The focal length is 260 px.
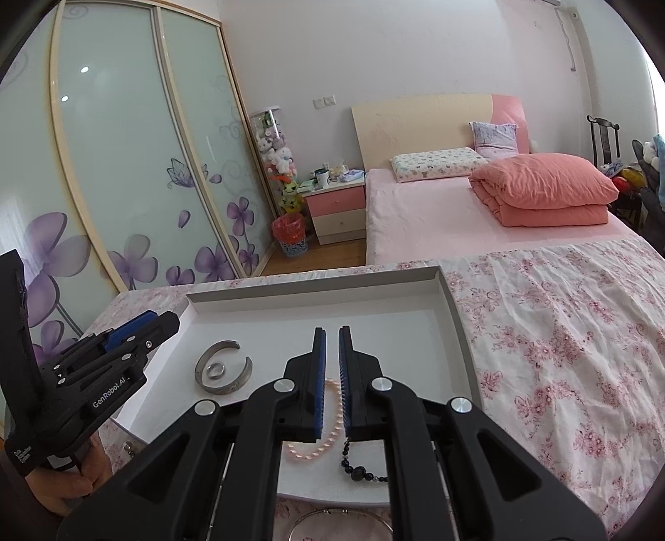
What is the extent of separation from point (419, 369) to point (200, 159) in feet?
5.37

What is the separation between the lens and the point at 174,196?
1155mm

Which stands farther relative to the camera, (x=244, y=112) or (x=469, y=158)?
(x=244, y=112)

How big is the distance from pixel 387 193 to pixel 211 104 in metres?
1.40

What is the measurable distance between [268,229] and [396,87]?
1604 mm

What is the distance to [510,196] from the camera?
775 mm

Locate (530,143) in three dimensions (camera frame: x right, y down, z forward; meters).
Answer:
(1.700, -1.083, 1.500)

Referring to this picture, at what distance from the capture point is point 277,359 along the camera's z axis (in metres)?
0.23

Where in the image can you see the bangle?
(225, 373)

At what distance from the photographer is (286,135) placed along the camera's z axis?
1.93m

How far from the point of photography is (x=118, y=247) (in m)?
0.80

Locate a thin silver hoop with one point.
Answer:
(341, 527)

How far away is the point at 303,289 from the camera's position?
0.28m

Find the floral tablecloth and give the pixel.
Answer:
[561, 354]

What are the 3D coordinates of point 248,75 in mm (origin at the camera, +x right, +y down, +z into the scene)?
(-715, -1659, 1637)

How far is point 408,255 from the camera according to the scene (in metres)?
0.89

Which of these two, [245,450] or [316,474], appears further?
[316,474]

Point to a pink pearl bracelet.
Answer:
[328, 437]

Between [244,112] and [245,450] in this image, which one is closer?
[245,450]

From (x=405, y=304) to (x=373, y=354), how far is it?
66 mm

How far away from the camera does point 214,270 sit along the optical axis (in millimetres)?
1456
